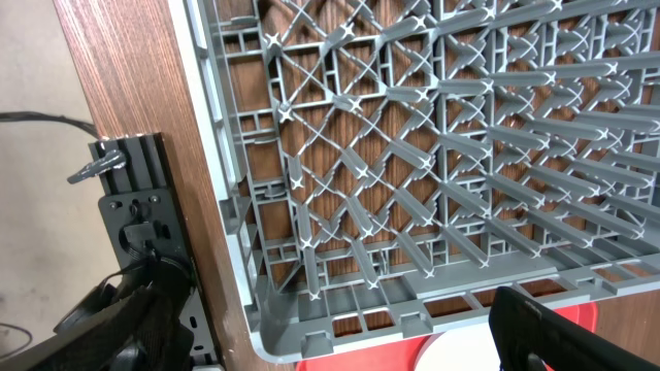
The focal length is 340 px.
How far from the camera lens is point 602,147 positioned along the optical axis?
1.190 feet

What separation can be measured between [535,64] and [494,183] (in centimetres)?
12.8

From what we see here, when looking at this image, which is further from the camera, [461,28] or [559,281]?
[559,281]

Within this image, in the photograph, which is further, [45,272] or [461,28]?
[45,272]

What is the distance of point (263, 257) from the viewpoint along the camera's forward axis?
0.355 metres

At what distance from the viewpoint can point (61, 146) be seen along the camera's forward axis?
1.063 meters

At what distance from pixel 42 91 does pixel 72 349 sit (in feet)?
4.275

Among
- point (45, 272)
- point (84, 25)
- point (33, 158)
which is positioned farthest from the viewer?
point (45, 272)

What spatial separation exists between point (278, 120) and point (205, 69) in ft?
0.300

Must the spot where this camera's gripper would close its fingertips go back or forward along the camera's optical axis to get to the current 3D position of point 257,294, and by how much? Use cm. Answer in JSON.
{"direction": "forward", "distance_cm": 21.3}

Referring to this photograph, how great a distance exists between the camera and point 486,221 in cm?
37.8

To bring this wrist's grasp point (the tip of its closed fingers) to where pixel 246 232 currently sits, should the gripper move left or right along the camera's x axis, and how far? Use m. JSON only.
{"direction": "left", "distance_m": 0.072}

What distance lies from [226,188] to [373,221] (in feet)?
0.561

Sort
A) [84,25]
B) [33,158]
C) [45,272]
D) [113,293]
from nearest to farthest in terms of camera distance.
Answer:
[113,293], [84,25], [33,158], [45,272]

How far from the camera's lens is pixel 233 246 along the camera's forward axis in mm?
262

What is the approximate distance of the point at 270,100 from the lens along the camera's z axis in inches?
12.79

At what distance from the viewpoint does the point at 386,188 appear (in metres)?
0.369

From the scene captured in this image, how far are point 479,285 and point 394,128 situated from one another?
0.190 m

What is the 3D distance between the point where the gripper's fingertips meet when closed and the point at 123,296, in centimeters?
25.3

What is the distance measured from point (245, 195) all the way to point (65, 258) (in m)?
1.209

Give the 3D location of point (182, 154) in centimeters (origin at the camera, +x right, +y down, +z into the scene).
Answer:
(-15.0, -3.3, 33.7)

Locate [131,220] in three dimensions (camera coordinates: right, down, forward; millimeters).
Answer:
(-192, 32, 320)

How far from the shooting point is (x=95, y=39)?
0.298 meters

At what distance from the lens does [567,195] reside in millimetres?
364

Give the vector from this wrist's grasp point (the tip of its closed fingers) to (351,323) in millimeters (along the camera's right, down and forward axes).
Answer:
(22, 104, 242)

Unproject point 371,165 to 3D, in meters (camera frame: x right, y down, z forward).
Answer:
(0.044, -0.022, 0.359)

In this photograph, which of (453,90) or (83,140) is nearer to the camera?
(453,90)
